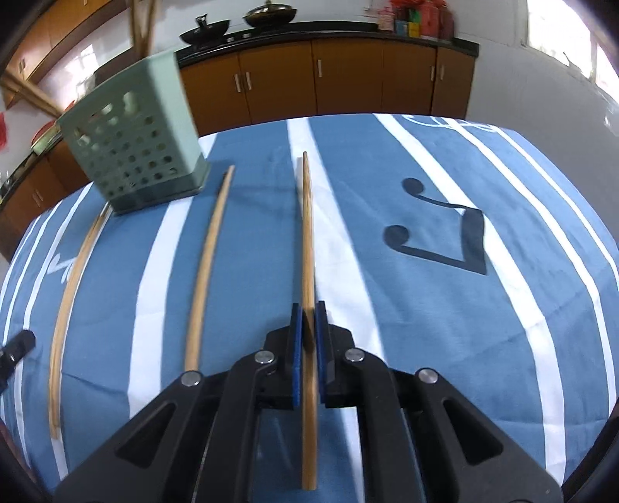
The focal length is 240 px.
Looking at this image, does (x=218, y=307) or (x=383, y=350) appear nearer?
(x=383, y=350)

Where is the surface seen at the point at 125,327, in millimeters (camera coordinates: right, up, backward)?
(-133, -54, -128)

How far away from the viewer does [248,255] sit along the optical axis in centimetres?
15.9

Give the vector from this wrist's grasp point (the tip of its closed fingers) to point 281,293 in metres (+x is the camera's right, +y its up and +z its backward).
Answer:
(-0.017, 0.012, -0.011)

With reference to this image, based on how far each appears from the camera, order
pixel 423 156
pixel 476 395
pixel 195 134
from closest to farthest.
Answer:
pixel 476 395 < pixel 195 134 < pixel 423 156

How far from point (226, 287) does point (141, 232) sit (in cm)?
12.2

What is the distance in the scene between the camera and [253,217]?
7.19 inches

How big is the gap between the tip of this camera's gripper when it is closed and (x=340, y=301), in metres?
0.020

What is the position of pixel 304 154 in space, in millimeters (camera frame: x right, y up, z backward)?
(-4, 101, -231)

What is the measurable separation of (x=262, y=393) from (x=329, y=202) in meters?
0.153

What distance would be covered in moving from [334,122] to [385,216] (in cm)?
19.1

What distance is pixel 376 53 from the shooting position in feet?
3.071

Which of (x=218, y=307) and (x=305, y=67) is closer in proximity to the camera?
(x=218, y=307)

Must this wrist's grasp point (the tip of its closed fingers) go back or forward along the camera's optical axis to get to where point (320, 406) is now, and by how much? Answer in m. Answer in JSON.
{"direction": "back", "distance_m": 0.030}

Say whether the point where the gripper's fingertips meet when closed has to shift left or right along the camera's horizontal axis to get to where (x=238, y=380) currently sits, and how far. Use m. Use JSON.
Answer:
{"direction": "left", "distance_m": 0.022}

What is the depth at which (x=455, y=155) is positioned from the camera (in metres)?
0.234

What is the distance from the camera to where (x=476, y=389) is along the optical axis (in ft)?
0.298

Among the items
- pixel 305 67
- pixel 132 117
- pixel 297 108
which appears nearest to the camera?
pixel 132 117

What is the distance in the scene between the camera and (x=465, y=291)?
129 mm

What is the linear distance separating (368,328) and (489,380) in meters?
0.084

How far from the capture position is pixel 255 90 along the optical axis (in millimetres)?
1027

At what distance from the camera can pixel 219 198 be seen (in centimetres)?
19.3

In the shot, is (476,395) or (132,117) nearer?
(476,395)

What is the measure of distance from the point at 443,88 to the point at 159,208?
5.749 ft

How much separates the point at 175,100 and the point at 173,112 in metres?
0.013

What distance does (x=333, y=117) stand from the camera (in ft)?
0.987

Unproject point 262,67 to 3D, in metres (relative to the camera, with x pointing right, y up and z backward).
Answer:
(-0.238, 0.945, -0.932)
